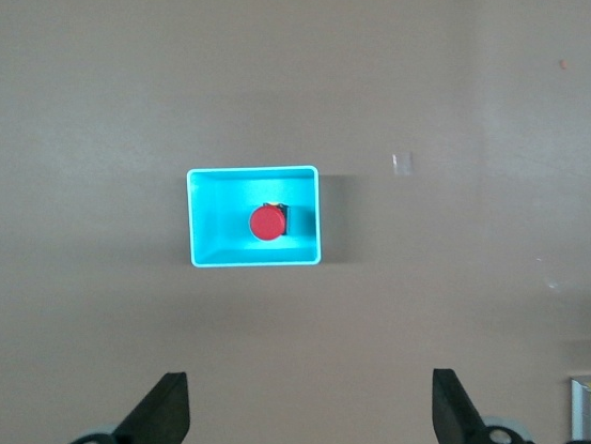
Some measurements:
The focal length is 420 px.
The gripper's vertical error to the red button at x=267, y=219, expressed in its own frame, is 4.2 centimeters up.
The lateral correction needed for the red button at x=267, y=219 is to the left.
Along the camera's viewing axis, the red button at x=267, y=219 is 44.7 centimeters out.
